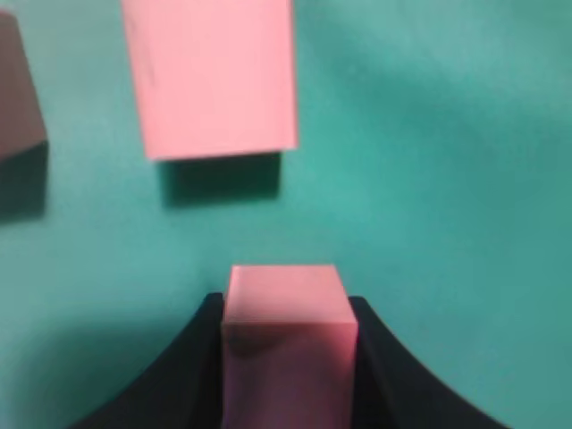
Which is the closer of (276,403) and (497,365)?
(276,403)

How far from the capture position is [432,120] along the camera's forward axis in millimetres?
120

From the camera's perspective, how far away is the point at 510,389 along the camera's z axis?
15.2 cm

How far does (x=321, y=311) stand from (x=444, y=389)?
32mm

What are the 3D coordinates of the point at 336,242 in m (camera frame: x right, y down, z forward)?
(0.014, 0.013, 0.128)

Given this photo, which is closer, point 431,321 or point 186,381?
point 186,381

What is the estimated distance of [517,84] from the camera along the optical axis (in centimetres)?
12.0

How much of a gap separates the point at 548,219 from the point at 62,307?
14.5cm

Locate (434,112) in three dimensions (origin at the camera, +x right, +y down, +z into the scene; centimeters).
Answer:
(4.0, -2.3, 11.9)

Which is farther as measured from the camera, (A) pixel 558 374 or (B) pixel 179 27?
(A) pixel 558 374

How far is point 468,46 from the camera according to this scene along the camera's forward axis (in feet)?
0.38

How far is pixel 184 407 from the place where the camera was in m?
0.07

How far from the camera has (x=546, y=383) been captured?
0.15 metres

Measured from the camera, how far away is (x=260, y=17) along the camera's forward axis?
8.0 cm

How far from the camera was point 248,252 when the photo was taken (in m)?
0.13

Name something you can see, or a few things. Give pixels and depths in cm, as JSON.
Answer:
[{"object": "pink cube", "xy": [286, 313], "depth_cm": 10.0}]

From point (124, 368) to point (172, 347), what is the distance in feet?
0.19

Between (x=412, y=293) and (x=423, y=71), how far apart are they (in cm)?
6.6
